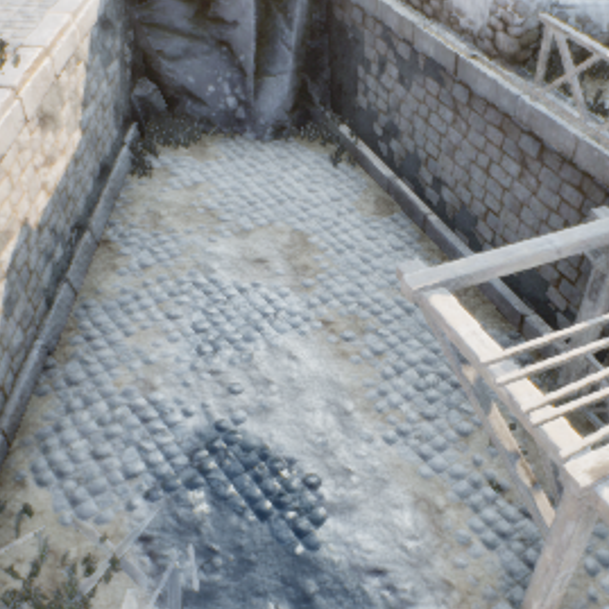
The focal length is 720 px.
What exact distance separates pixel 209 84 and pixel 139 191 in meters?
3.26

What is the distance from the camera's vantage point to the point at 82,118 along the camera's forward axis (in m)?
13.2

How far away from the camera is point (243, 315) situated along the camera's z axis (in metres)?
12.0

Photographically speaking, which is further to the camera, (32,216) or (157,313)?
(157,313)

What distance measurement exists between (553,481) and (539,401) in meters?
0.73

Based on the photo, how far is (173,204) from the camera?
14.5 m

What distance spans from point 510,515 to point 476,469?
2.59 ft

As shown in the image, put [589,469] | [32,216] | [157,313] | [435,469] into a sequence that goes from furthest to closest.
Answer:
[157,313] → [32,216] → [435,469] → [589,469]

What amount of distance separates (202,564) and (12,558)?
2.18 meters

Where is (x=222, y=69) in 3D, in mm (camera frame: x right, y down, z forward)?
(-1667, -5133, 16431)

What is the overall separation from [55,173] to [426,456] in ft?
23.6

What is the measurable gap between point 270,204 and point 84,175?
3.38 m

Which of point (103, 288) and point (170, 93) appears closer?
point (103, 288)

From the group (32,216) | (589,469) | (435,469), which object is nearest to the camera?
(589,469)

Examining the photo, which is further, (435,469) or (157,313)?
(157,313)

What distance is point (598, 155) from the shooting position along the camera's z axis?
370 inches

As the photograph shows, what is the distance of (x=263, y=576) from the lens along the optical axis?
8430mm

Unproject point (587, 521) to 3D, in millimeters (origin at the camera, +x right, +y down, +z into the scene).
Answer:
(2510, 1921, 6057)

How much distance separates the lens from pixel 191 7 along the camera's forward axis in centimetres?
1616

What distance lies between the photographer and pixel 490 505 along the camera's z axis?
29.6 feet

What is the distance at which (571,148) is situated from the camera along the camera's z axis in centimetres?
988

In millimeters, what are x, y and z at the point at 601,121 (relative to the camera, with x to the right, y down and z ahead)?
(4228, -2581, 9885)

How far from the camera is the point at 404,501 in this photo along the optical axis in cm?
912
